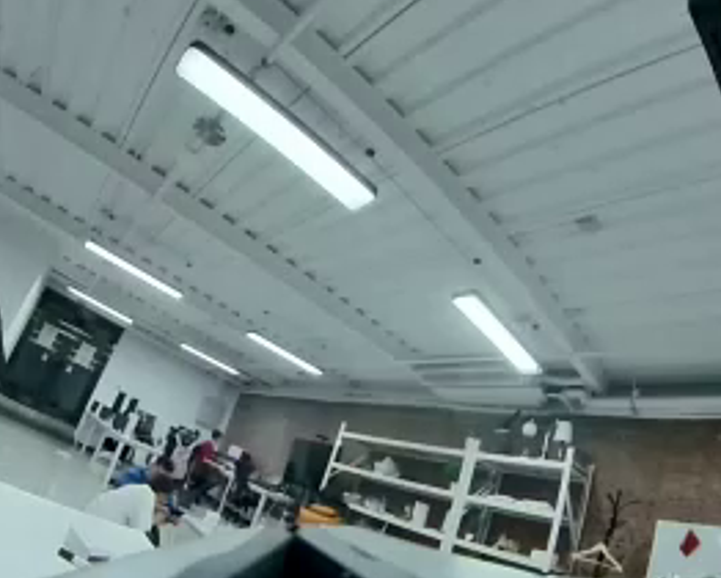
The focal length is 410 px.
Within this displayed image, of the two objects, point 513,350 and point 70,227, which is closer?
point 513,350

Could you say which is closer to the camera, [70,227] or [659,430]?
[659,430]

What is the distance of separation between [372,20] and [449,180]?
0.919m

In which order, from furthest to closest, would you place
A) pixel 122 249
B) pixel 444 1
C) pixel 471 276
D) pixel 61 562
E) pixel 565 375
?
pixel 122 249, pixel 565 375, pixel 471 276, pixel 444 1, pixel 61 562

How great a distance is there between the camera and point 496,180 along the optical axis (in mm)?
2314

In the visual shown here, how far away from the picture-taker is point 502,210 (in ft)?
8.208

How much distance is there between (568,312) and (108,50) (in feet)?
12.130

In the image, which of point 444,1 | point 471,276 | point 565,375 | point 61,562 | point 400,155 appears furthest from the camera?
point 565,375

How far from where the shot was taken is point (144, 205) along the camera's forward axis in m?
3.539

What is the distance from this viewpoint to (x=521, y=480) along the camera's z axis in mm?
3720

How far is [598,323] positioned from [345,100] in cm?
262.9

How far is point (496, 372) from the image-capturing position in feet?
13.855

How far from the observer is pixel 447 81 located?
1.877 m

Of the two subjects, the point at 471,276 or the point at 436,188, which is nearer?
the point at 436,188

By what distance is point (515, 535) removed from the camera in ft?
11.102

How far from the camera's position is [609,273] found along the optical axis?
8.768 feet

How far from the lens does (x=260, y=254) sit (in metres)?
3.589

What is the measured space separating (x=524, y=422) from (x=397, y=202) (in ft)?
8.195

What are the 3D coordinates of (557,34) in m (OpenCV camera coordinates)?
(0.824, -1.035, 1.526)

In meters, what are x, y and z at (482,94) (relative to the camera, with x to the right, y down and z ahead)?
(0.593, -0.915, 1.887)

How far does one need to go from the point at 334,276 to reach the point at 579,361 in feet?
7.402

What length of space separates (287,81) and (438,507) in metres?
4.119

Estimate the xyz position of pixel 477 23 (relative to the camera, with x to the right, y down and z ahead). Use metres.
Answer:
(0.512, -1.103, 1.590)
